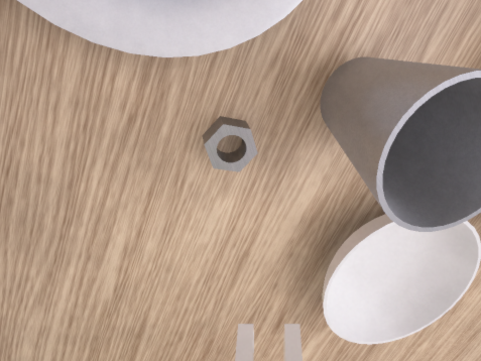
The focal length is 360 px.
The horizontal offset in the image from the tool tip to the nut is 24 mm to the left.
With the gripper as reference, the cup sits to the right.
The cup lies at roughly 230 mm from the camera.
